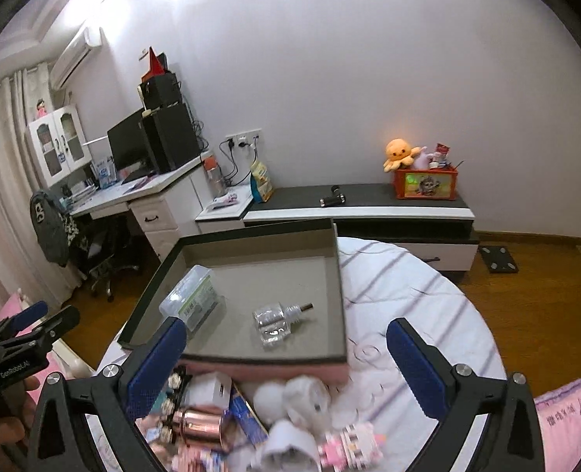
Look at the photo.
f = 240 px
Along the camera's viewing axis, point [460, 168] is 108.1 cm out.
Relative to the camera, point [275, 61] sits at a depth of 102.4 cm.
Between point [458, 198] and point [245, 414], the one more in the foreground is point [245, 414].
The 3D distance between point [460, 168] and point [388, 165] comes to 48.7 cm.
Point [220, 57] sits 104.7 cm from the camera.
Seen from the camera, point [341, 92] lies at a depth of 105.8 cm.
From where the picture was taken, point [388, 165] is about 107.9 cm away.
